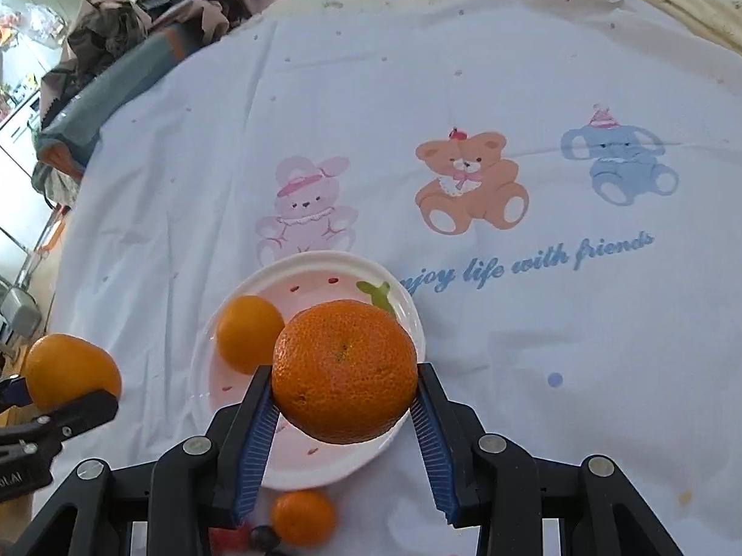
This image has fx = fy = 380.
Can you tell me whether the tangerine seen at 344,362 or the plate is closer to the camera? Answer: The tangerine is nearer.
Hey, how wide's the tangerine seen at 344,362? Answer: Just about 4.2 cm.
